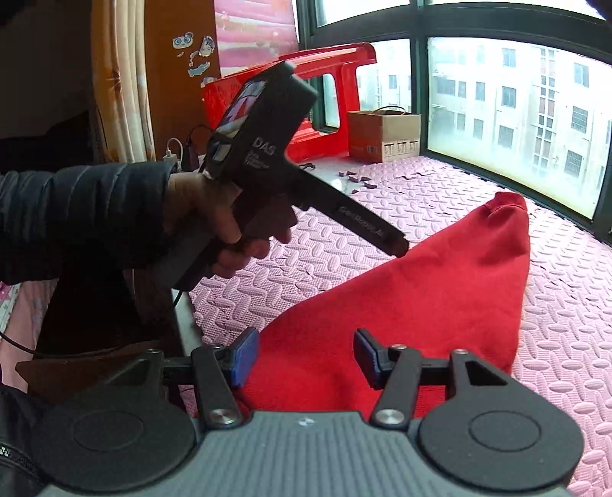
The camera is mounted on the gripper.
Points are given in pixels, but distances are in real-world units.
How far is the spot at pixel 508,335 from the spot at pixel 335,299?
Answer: 15.9 cm.
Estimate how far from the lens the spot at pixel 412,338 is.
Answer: 22.2 cm.
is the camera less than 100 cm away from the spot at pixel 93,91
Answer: Yep.
